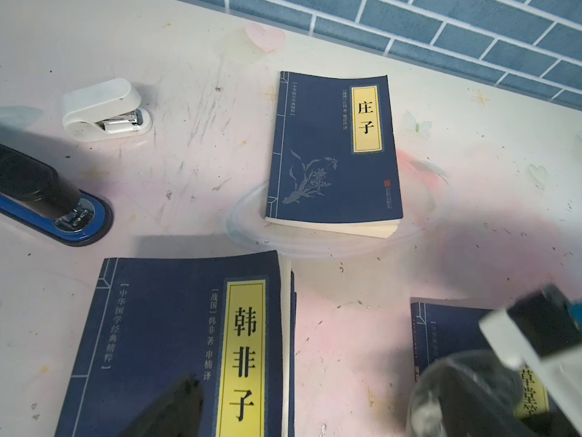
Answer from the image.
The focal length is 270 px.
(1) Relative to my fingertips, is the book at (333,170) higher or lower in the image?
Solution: higher
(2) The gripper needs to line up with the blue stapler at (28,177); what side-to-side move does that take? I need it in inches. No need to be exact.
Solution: left: 7 inches
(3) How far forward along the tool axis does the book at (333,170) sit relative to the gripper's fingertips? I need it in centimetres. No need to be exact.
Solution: 21 centimetres
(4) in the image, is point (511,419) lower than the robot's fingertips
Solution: yes
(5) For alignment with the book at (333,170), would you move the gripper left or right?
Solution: right
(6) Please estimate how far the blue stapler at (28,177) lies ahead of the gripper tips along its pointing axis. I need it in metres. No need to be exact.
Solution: 0.11 metres
